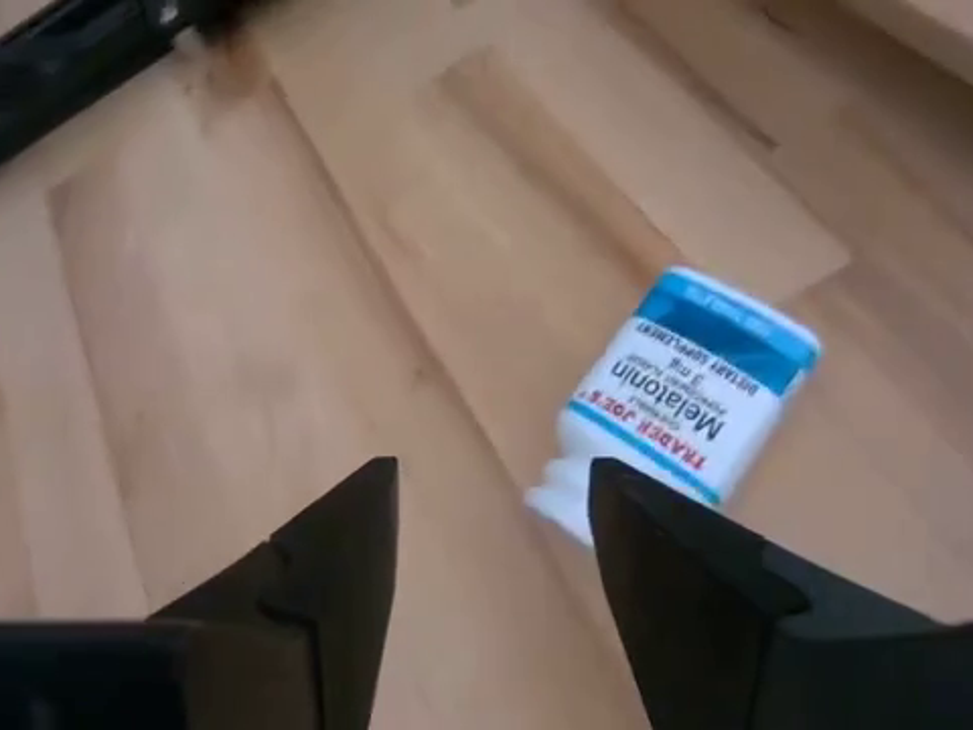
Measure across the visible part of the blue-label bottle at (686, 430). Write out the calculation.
Physical size ≈ 4.7 cm
Endpoints: (591, 369), (745, 468)
Apparent size = sqrt((745 - 591)^2 + (468 - 369)^2) = 183 px
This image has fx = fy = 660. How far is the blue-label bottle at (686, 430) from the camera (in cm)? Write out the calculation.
Depth = focal length * physical size / apparent size = 660 * 4.7 / 183 = 17.0 cm
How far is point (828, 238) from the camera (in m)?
0.220
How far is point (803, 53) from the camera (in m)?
0.249
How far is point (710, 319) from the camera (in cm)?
18.1
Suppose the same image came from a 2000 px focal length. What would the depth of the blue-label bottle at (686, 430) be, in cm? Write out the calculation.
Depth = focal length * physical size / apparent size = 2000 * 4.7 / 183 = 51.4 cm
